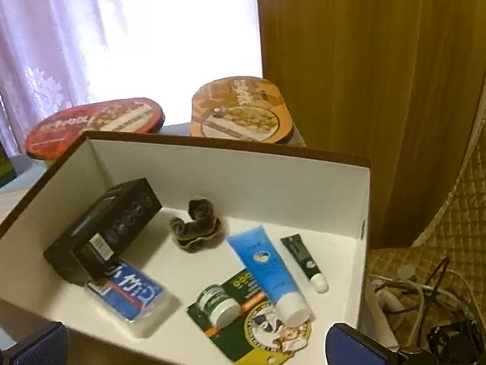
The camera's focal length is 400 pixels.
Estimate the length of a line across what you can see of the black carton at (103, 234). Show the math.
True size ~ 14.5 cm
Opposite edges: (62, 276), (151, 187)
Apparent size = sqrt((151 - 62)**2 + (276 - 187)**2) = 126 px
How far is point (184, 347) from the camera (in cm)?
38.1
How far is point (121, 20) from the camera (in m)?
1.226
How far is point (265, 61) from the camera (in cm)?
60.4
